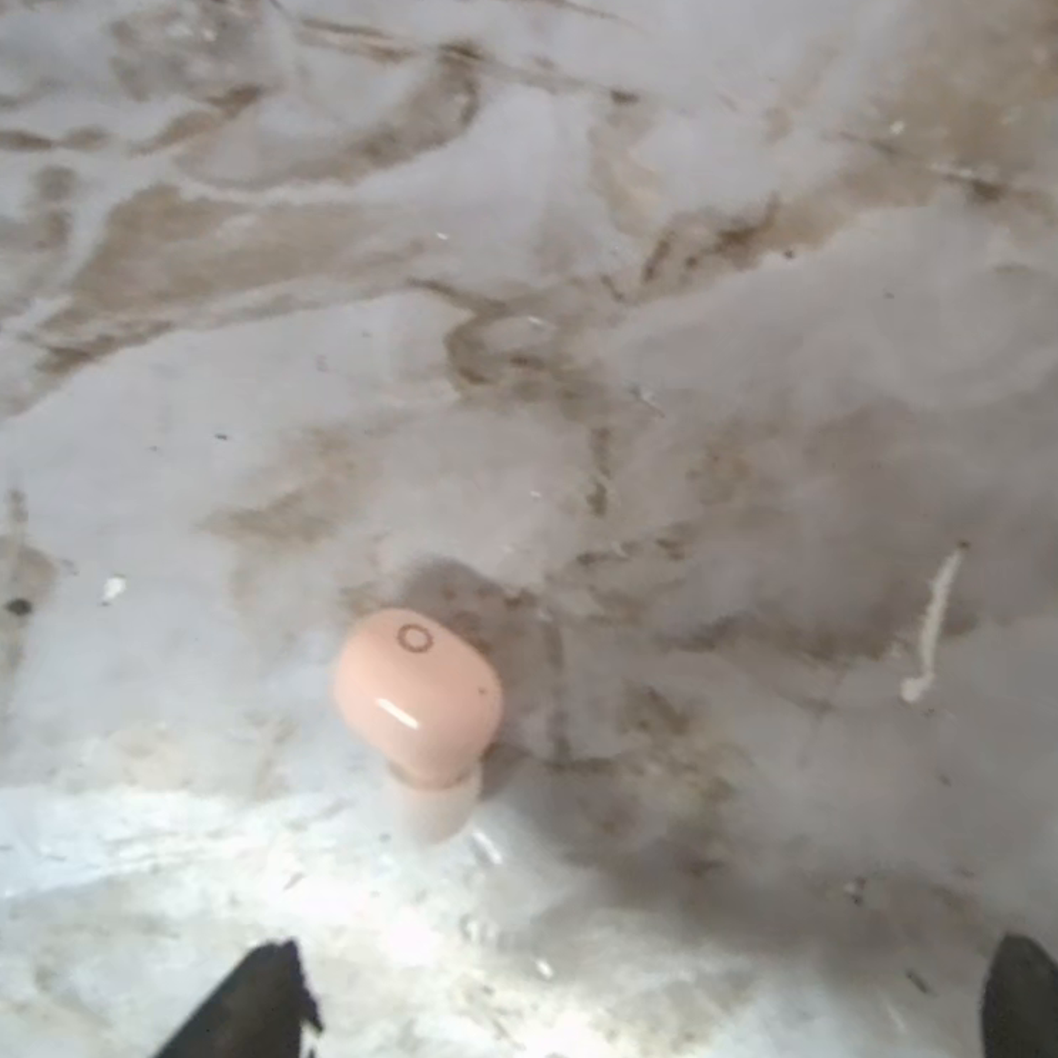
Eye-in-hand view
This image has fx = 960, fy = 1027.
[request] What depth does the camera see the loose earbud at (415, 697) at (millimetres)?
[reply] 123 mm
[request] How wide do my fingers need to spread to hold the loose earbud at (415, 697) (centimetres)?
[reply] 2.4 cm
